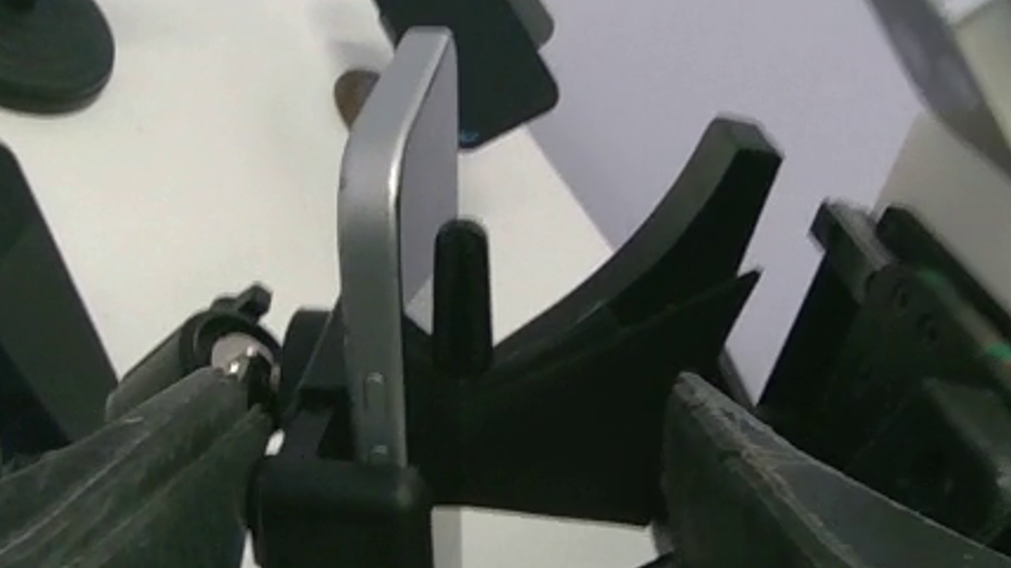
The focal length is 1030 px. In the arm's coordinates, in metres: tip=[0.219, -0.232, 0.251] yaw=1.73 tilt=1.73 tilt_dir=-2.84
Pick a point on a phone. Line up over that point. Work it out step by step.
Phone: pixel (399, 227)
Spot straight below the gripper: below the picture
Error right in the picture ≈ -0.022 m
Error up in the picture ≈ 0.006 m
Picture right, in the arm's axes = (cos(yaw), sin(yaw)) = (cos(1.73), sin(1.73)) = (-0.159, 0.987)
Picture up, in the arm's axes = (-sin(yaw), cos(yaw)) = (-0.987, -0.159)
Move = error right × picture right + error up × picture up = -0.022 × (-0.159, 0.987) + 0.006 × (-0.987, -0.159) = (-0.002, -0.023) m
New position = tip + move = (0.219, -0.232) + (-0.002, -0.023) = (0.217, -0.255) m
Distance to move = √((-0.002)² + (-0.023)²) = 0.023 m
Already lined up (within 0.02 m)? 0.023 ≥ 0.02, so no
